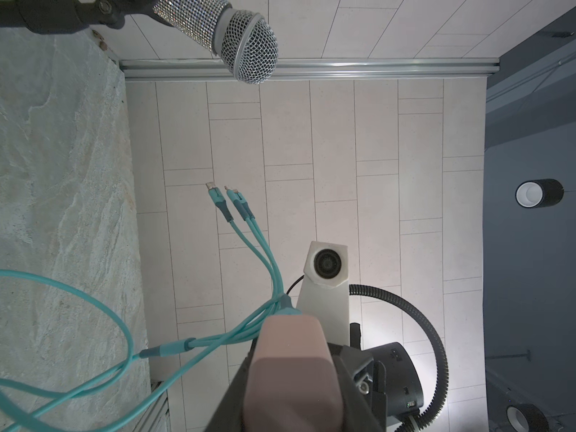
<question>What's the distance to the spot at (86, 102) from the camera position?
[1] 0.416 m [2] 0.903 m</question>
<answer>[1] 0.416 m</answer>
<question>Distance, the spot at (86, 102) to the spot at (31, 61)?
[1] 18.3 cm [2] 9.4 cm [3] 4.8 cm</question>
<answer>[2] 9.4 cm</answer>
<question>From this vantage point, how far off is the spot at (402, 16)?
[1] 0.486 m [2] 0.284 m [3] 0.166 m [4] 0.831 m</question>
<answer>[1] 0.486 m</answer>
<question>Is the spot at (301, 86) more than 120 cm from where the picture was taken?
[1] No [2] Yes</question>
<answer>[1] No</answer>
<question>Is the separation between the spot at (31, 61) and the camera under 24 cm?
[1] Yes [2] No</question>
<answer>[2] No</answer>
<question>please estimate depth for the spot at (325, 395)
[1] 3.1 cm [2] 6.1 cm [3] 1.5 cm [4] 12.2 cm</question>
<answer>[2] 6.1 cm</answer>
